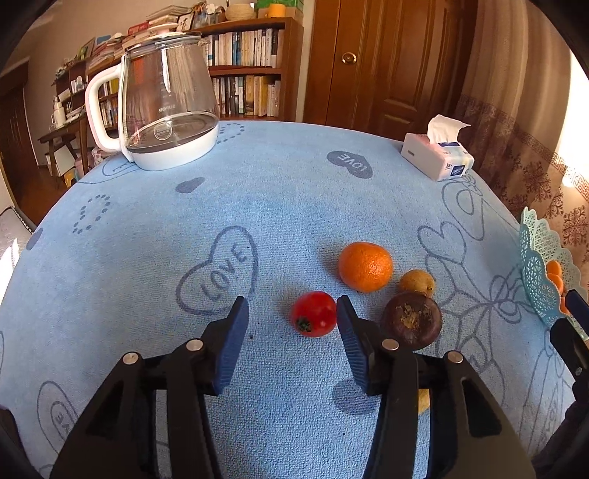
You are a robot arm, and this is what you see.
Q: For this image, determine the depth of the tissue box at (x=438, y=158). No need to be exact. Spell it out.
A: twenty-eight centimetres
Q: How far away from the viewer does the small yellow-brown fruit at (x=417, y=282) sit? No need to be exact. Spell it out.
A: fourteen centimetres
Q: Estimate how far from the lens the spot at pixel (x=423, y=299) is. No need to be exact. Spell it out.
A: thirteen centimetres
Q: At what distance from the camera does the spot at pixel (x=121, y=315) appear? No need to be exact. Spell it out.
A: twelve centimetres
Q: Tell me the depth offset from the spot at pixel (x=246, y=129) to the spot at pixel (x=476, y=158). No need to be exact. Spell it out.
A: twenty-nine centimetres
Q: The red tomato at (x=315, y=314) is how far from the camera? No need to be exact. Spell it out.
A: twelve centimetres
Q: Which is the closer of the two, the spot at pixel (x=313, y=96) or the dark purple fruit at (x=411, y=320)?
A: the dark purple fruit at (x=411, y=320)
